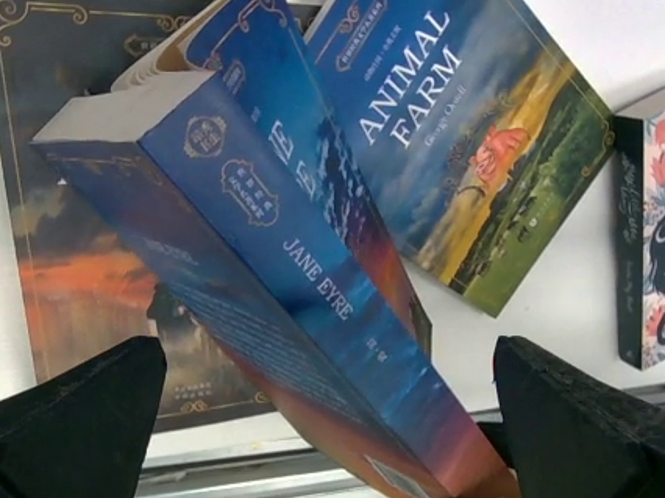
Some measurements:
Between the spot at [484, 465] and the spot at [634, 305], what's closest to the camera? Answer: Of the spot at [484, 465] and the spot at [634, 305], the camera is closer to the spot at [484, 465].
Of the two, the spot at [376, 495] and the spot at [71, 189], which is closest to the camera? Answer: Out of the spot at [376, 495] and the spot at [71, 189], closest to the camera is the spot at [71, 189].
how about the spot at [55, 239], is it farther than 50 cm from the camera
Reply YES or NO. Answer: NO
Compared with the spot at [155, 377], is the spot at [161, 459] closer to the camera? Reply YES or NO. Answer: NO
